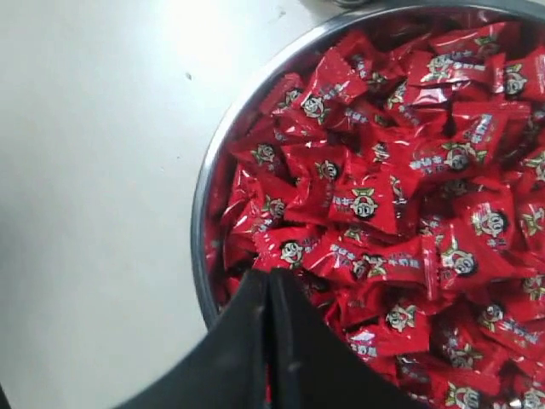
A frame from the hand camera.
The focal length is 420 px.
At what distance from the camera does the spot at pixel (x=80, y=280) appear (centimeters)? ~30.4 cm
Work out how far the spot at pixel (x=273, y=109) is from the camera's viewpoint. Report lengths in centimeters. ~24.3 cm
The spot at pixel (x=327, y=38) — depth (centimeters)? ~22.9 cm
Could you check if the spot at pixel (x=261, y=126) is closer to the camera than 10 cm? Nope
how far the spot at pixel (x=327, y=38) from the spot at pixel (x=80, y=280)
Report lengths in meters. ~0.236 m
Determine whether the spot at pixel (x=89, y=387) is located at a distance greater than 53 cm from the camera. Nope
